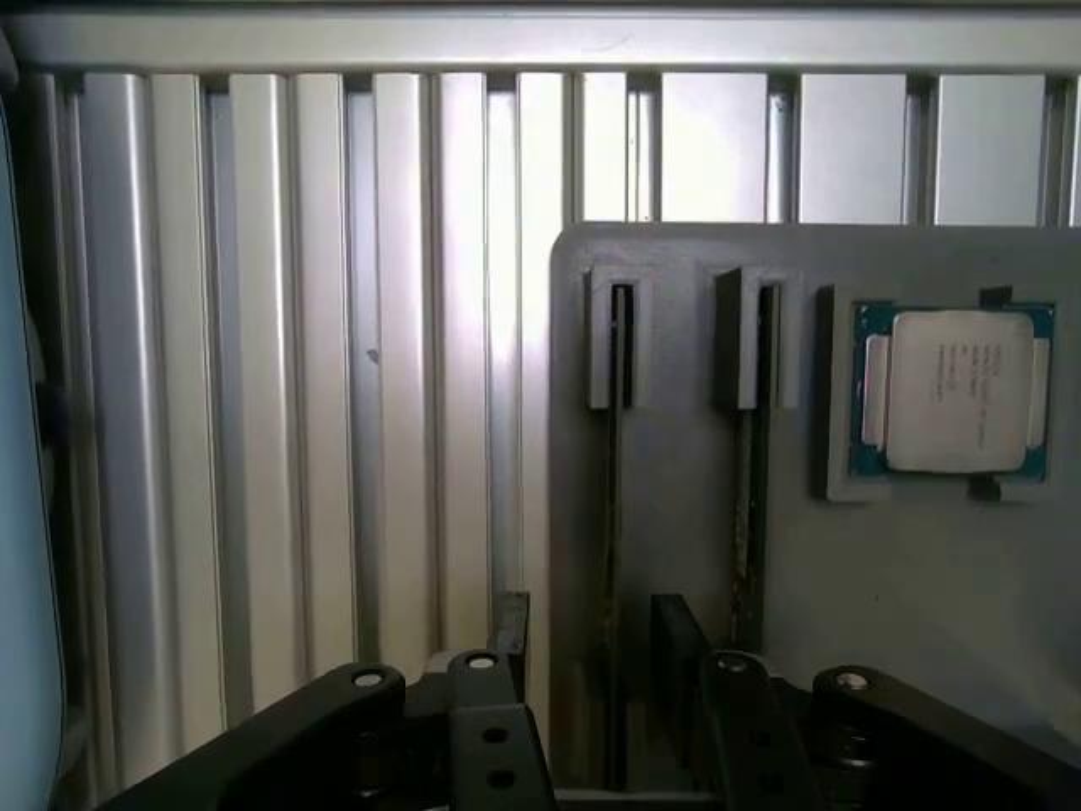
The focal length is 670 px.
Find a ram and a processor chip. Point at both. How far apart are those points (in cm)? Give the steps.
Ram: at (613, 511), depth ~ 18.5 cm
Processor chip: at (955, 389), depth ~ 17.1 cm
Gap in the image plane ~ 9.4 cm
Depth gap = 18.5 - 17.1 = 1.4 cm
Straight-line distance = sqrt(gap in the image plane**2 + depth gap**2) = sqrt(9.4**2 + 1.4**2) = 9.5 cm
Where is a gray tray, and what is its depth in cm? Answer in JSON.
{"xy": [946, 592], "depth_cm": 18.9}
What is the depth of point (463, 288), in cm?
19.2
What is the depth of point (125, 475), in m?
0.19
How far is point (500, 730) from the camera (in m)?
0.09
